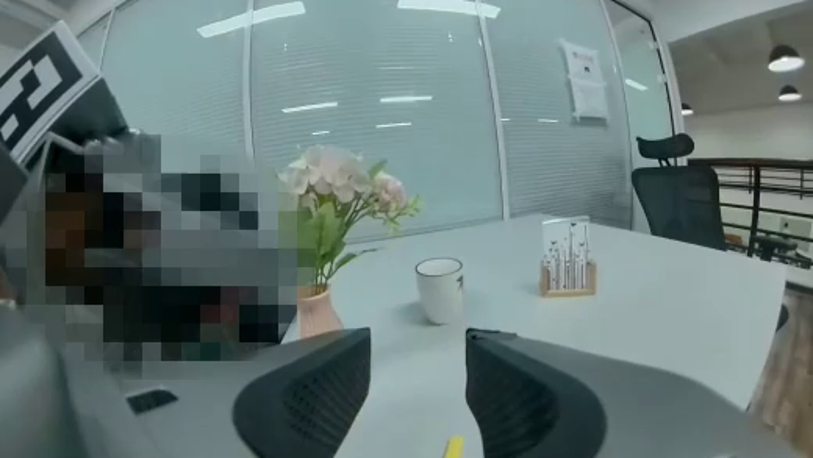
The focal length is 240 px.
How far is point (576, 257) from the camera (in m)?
0.39
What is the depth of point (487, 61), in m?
1.00
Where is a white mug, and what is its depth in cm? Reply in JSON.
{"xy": [440, 289], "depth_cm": 35.1}
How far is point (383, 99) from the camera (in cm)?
95.0
